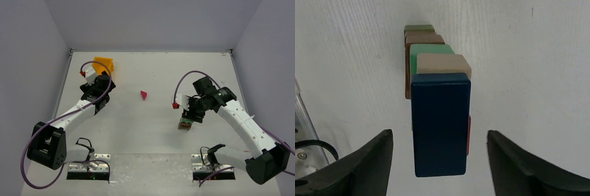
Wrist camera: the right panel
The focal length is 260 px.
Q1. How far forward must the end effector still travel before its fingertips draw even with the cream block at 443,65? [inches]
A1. Close to 1.0 inches.

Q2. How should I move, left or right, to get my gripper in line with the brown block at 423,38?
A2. Left, I think.

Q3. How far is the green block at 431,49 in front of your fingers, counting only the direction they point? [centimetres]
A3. Looks like 5.3 centimetres.

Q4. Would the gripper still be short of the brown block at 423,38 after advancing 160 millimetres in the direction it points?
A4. no

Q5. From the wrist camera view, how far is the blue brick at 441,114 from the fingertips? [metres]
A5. Around 0.022 metres to the blue brick at 441,114.

